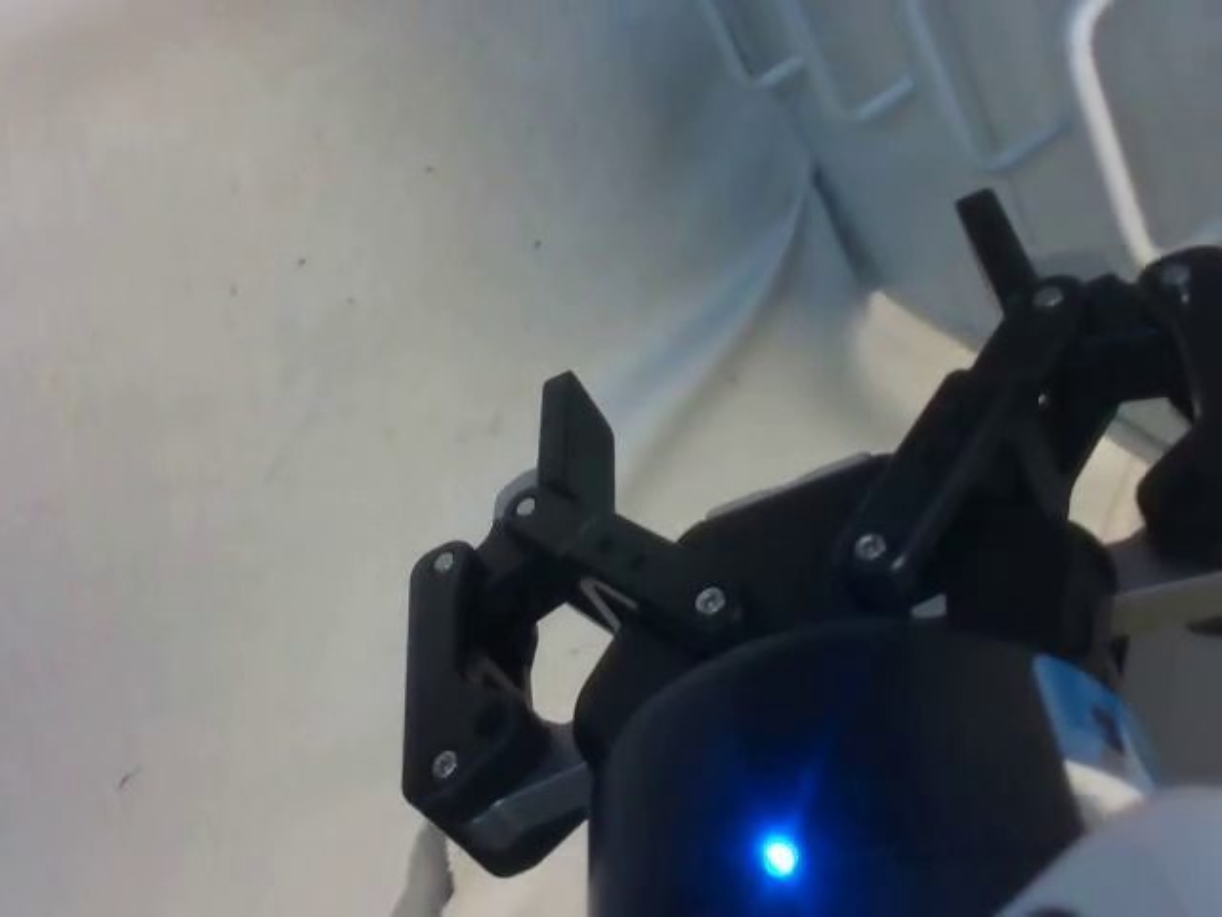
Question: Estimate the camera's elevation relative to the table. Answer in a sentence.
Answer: It's 19.0 inches up.

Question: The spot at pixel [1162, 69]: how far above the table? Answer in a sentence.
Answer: It's 10.8 inches up.

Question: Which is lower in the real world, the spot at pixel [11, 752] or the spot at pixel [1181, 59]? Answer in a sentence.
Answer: It's the spot at pixel [11, 752].

